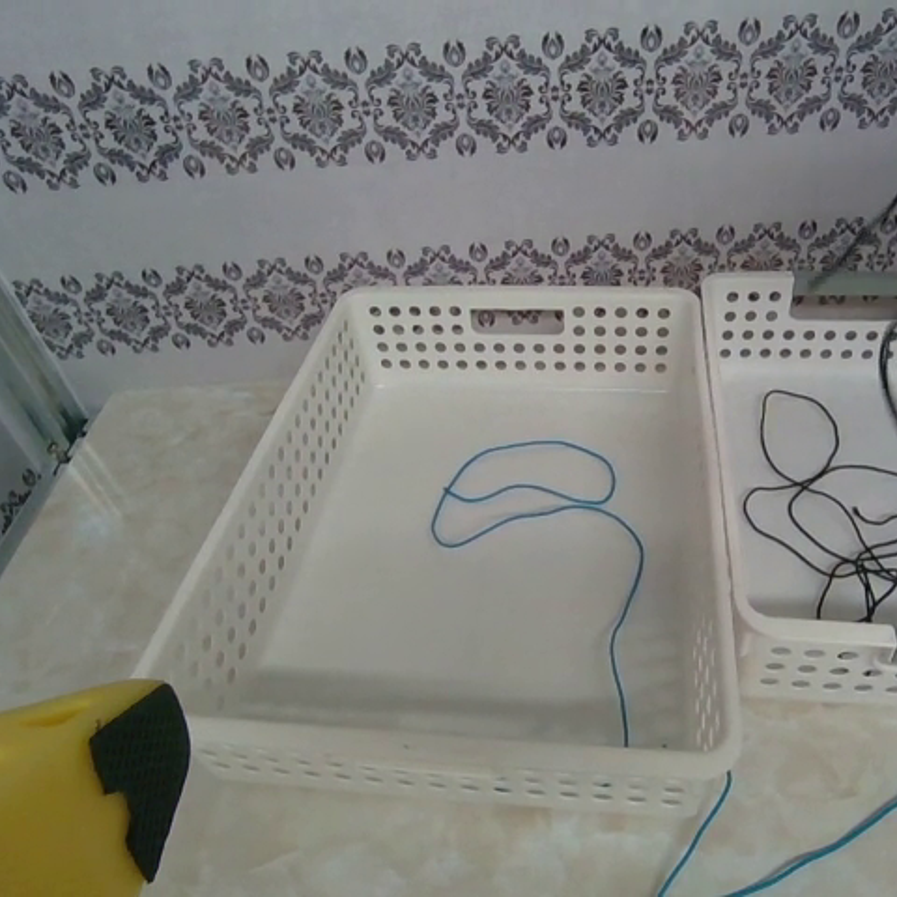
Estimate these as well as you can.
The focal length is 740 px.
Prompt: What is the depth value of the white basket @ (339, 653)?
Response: About 40.6 cm.

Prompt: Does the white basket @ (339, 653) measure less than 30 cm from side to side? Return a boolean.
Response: True

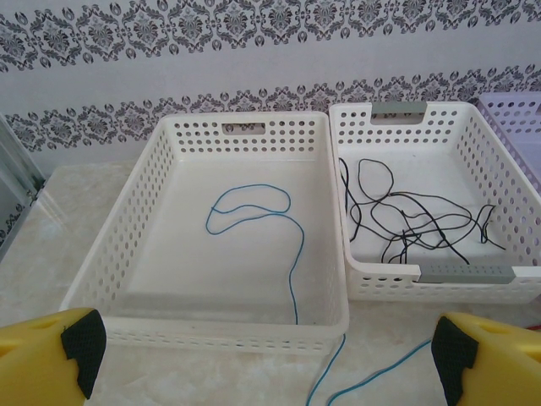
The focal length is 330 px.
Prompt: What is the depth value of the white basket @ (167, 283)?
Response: About 39.7 cm.

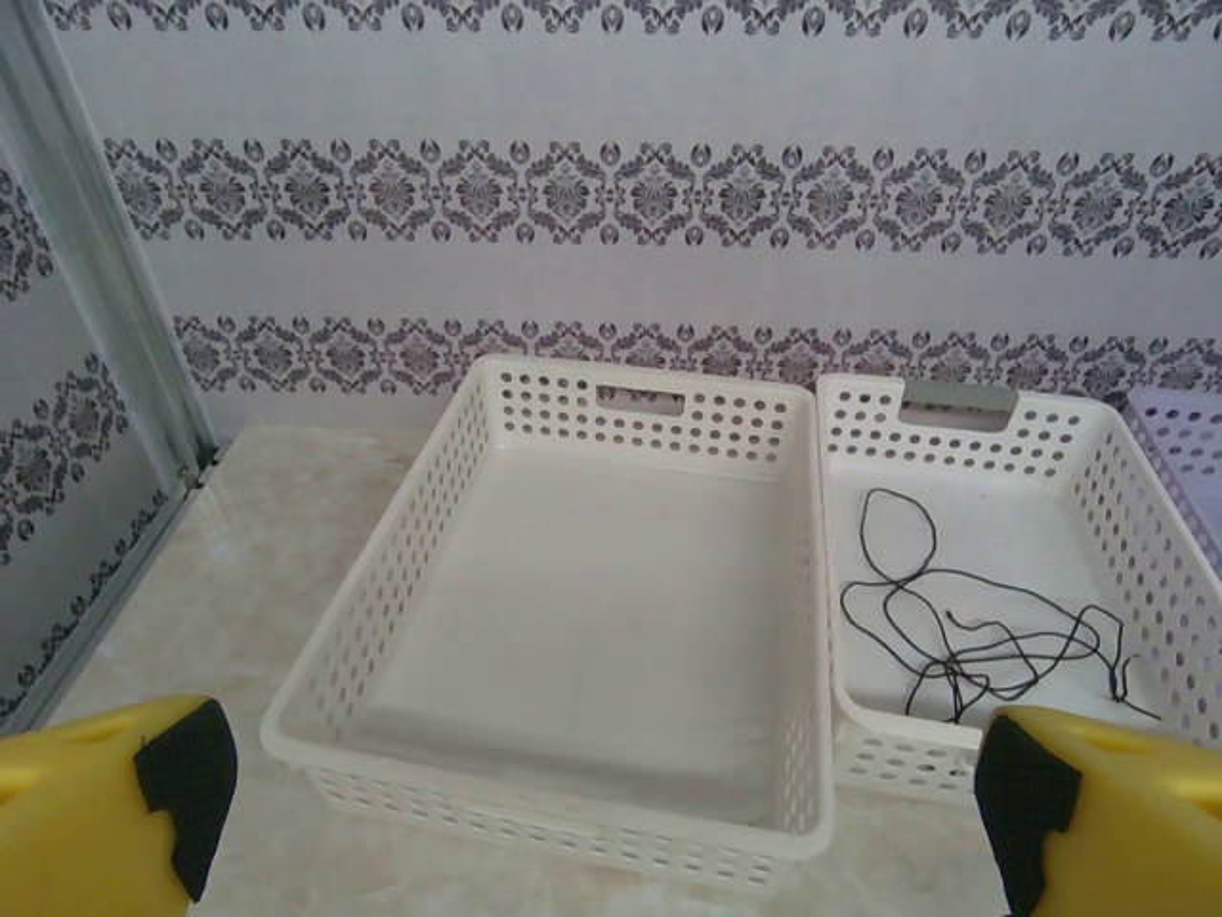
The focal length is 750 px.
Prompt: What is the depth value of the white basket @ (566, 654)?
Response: About 46.2 cm.

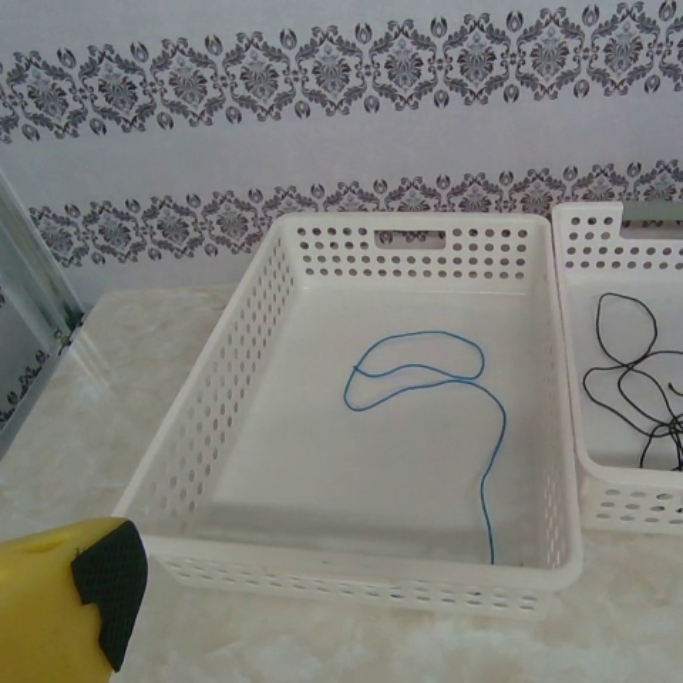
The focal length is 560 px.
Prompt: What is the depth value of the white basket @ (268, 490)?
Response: About 40.8 cm.

